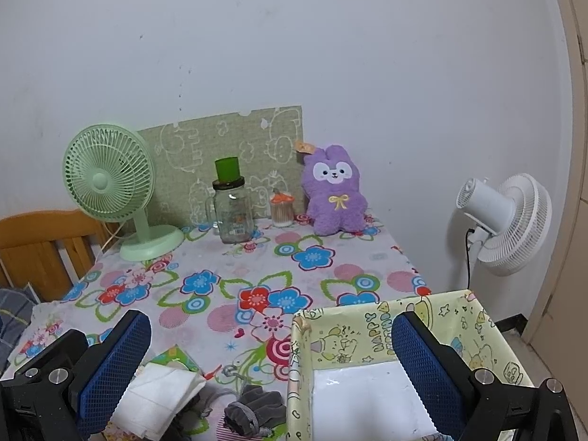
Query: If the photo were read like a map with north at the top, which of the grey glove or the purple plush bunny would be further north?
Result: the purple plush bunny
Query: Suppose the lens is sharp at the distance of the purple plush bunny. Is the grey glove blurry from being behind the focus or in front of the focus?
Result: in front of the focus
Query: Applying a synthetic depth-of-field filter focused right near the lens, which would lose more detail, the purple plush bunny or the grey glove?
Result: the purple plush bunny
